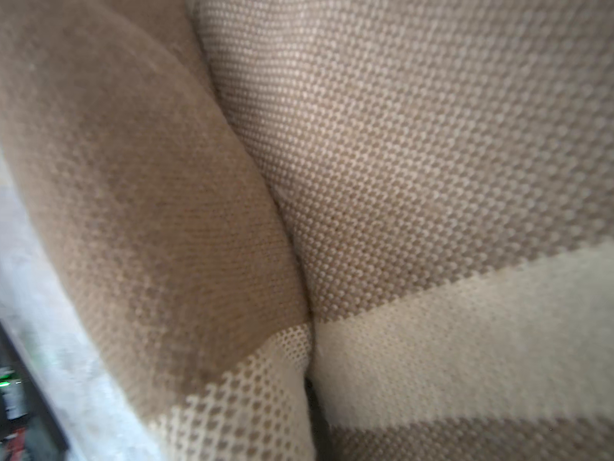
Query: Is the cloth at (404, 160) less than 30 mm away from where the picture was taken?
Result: nope
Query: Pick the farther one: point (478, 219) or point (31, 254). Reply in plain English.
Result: Of point (478, 219) and point (31, 254), the one sitting further away is point (31, 254).
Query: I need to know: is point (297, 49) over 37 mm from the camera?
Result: yep
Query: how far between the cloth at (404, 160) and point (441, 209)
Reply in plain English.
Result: Between the cloth at (404, 160) and point (441, 209), the distance is 14 mm.
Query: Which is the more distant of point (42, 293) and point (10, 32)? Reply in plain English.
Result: Seen from the camera, of point (42, 293) and point (10, 32) the further one is point (42, 293).
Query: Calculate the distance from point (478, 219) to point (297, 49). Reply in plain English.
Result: The Euclidean distance from point (478, 219) to point (297, 49) measures 58 mm.
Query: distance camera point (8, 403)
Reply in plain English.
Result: The distance from the camera to point (8, 403) is 243 mm.
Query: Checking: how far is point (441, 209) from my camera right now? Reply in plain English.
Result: The distance from the camera to point (441, 209) comes out to 63 mm.
